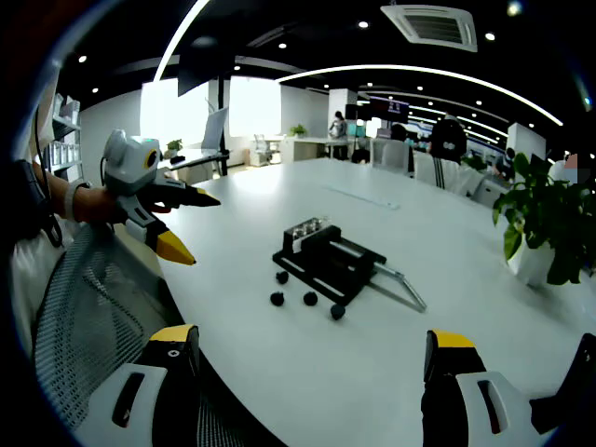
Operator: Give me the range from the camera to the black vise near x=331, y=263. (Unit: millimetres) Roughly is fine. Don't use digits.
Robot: Two hundred ninety-three millimetres.
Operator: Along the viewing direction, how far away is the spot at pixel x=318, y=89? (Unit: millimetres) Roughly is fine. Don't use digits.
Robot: Four thousand eight hundred seventy-three millimetres.
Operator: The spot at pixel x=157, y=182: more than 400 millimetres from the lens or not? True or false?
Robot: False.
